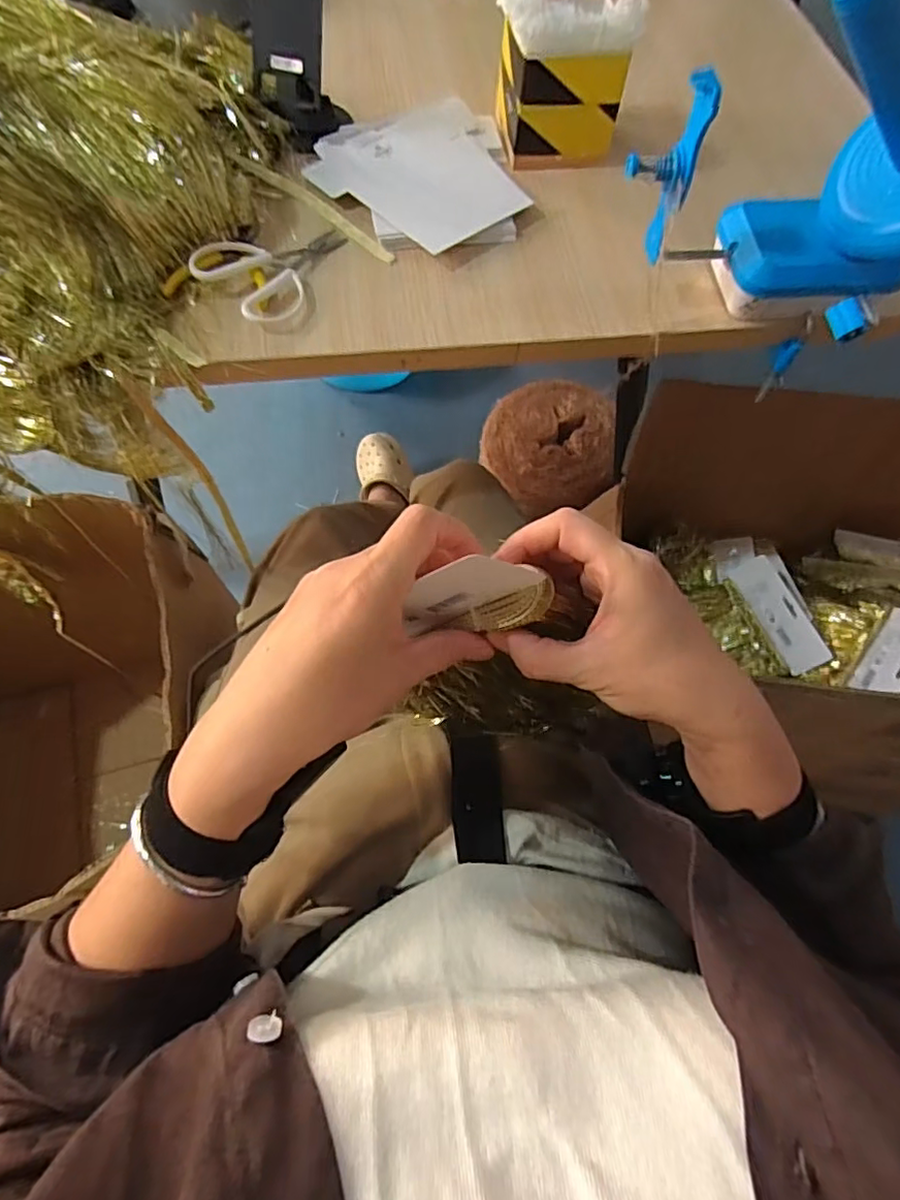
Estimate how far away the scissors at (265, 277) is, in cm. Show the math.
Opposite edges: (188, 259), (345, 242)
True size parallel to the image plane ≈ 13.8 cm
Size in pixels = √((345 - 188)² + (259 - 242)²) = 158 px
Focal length ≈ 600 px
Distance from the camera = focal length · true size / size in pixels = 600 · 13.8 / 158 = 52.4 cm
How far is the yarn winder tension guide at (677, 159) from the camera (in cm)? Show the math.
Opposite edges: (712, 68), (644, 254)
True size parallel to the image plane ≈ 14.6 cm
Size in pixels = √((712 - 644)² + (254 - 68)²) = 198 px
Distance from the camera = focal length · true size / size in pixels = 600 · 14.6 / 198 = 44.2 cm
